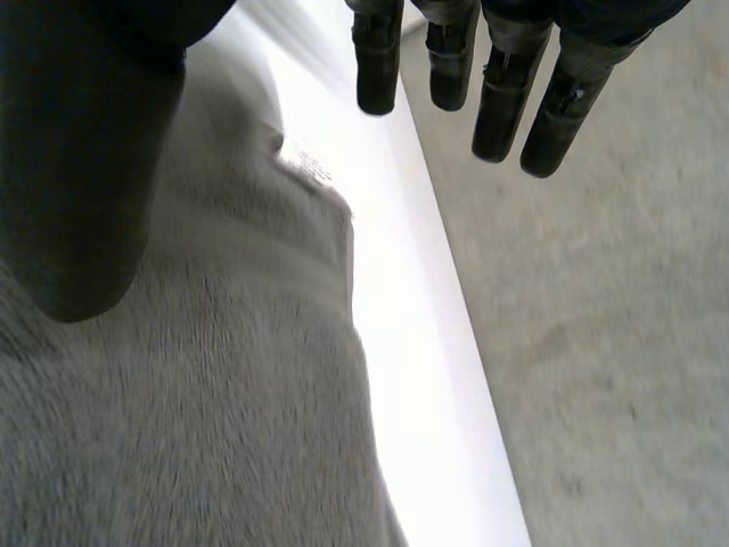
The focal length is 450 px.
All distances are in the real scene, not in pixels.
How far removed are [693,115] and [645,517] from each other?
50.5 cm

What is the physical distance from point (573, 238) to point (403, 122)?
31.5 cm

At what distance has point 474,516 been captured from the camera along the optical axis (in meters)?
0.449

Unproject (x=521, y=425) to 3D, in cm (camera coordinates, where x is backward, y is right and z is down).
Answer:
(-61.2, 22.0, 21.3)

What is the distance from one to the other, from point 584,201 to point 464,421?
1.145 ft

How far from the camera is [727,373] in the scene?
20.20 inches

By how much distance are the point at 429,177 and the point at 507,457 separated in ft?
1.449

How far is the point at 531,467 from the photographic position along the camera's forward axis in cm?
59.6

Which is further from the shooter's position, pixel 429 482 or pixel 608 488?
pixel 608 488

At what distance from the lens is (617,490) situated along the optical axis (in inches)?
21.46

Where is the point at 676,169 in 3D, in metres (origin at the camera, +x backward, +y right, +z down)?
(-0.574, 0.408, -0.130)

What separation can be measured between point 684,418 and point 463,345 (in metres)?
0.268

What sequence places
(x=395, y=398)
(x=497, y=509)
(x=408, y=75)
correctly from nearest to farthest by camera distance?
(x=395, y=398), (x=497, y=509), (x=408, y=75)

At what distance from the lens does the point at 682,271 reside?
1.809 ft

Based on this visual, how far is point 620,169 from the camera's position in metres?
0.607

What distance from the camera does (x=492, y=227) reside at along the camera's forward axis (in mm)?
682

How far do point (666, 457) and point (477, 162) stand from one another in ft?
1.540

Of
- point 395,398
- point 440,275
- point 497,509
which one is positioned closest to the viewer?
point 395,398

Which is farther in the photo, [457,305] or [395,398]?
[457,305]

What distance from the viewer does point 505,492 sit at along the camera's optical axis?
0.554 meters

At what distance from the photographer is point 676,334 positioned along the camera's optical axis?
0.544 m

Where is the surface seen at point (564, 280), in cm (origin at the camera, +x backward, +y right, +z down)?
(-61.8, 28.1, 1.5)

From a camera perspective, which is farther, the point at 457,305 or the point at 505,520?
the point at 457,305
